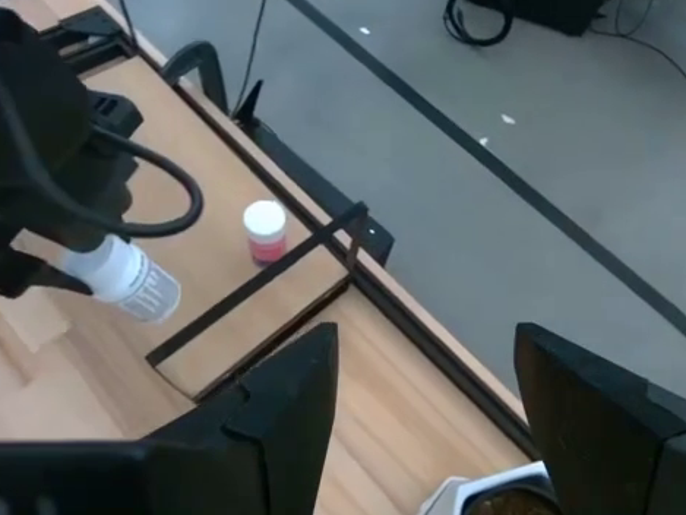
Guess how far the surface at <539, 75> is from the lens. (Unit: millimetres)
~2003 millimetres
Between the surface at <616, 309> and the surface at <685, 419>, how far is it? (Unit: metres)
~1.721 metres
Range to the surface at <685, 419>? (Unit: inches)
~2.3 inches
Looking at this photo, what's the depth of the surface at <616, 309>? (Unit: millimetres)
~1527 millimetres
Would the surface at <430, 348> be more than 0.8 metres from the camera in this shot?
nope
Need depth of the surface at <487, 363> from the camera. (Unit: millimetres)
~1412 millimetres
